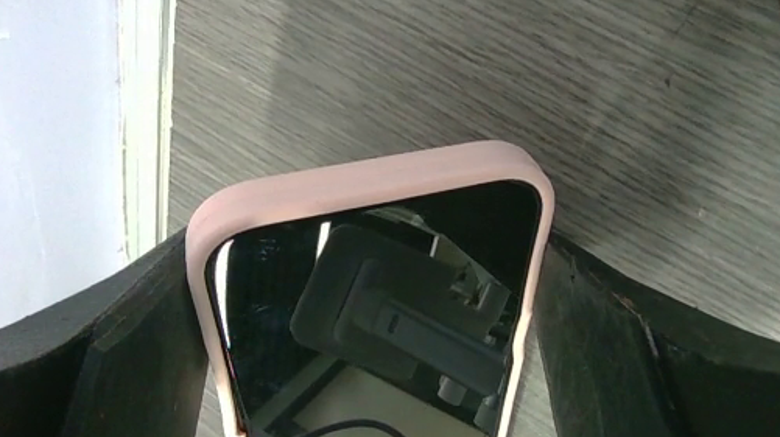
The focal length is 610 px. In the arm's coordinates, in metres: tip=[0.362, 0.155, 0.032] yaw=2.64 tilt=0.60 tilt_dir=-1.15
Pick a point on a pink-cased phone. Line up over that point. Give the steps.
Pink-cased phone: at (374, 252)
Where the gripper would land: (376, 236)
Error right in the image ≈ 0.012 m
Error up in the image ≈ 0.014 m (measured in the arm's xy plane; from this camera angle, the point appears below the landing spot)
Image right, in the arm's axes = (cos(yaw), sin(yaw)) = (cos(2.64), sin(2.64)) = (-0.877, 0.481)
Image up, in the arm's axes = (-sin(yaw), cos(yaw)) = (-0.481, -0.877)
Move = error right × image right + error up × image up = 0.012 × (-0.877, 0.481) + 0.014 × (-0.481, -0.877) = (-0.017, -0.007) m
New position = tip + move = (0.362, 0.155) + (-0.017, -0.007) = (0.345, 0.148) m
Distance to move = √((-0.017)² + (-0.007)²) = 0.018 m
Lined up before moving (within 0.02 m)? 0.018 < 0.02, so yes
